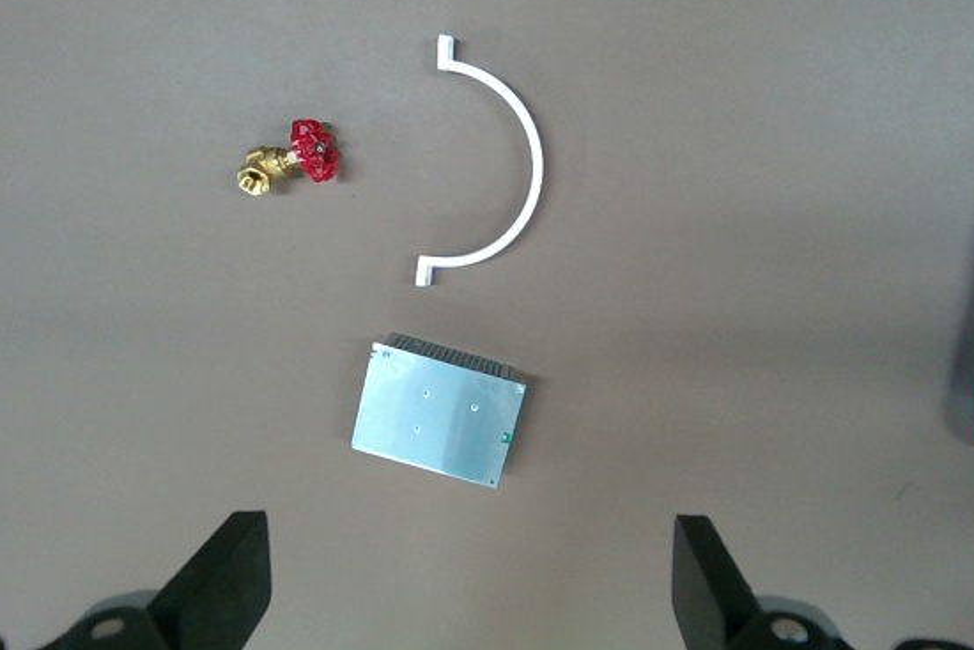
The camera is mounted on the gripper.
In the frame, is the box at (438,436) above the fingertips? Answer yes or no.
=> Yes.
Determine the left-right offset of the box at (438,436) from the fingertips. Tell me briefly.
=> Close to 5.4 cm left.
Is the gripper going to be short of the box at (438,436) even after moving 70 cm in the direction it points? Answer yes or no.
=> no
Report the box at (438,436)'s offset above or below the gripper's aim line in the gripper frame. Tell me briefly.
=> You'd move 9.4 cm down.
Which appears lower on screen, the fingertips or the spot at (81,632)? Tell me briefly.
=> In the picture, the spot at (81,632) appears lower than the fingertips.
